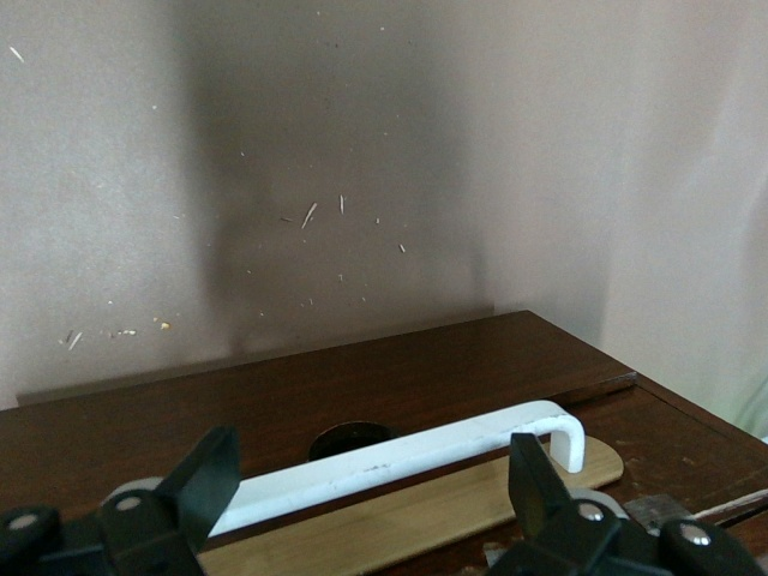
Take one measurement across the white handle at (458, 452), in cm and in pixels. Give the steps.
Physical size ≈ 12.8 cm
Edge pixels: (237, 492), (583, 431)
Size in pixels = √((583 - 237)² + (492 - 431)²) = 351 px
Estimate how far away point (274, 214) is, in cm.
27.0
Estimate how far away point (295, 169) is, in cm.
26.7
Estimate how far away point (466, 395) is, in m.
0.25
